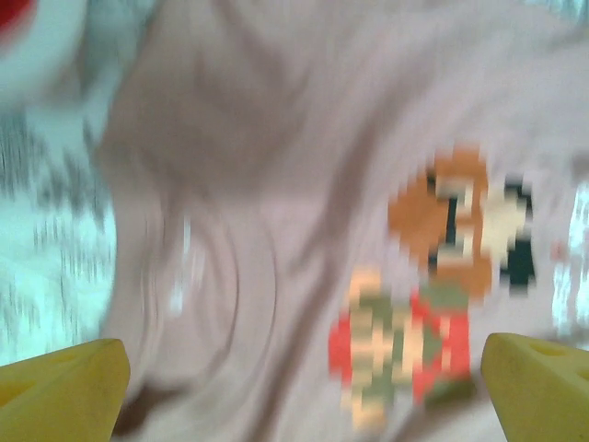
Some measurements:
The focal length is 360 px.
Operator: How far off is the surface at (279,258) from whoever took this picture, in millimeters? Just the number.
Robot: 222
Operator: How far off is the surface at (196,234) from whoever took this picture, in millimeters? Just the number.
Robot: 214
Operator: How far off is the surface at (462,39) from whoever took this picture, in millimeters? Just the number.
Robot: 269
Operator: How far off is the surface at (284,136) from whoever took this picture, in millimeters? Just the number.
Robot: 232
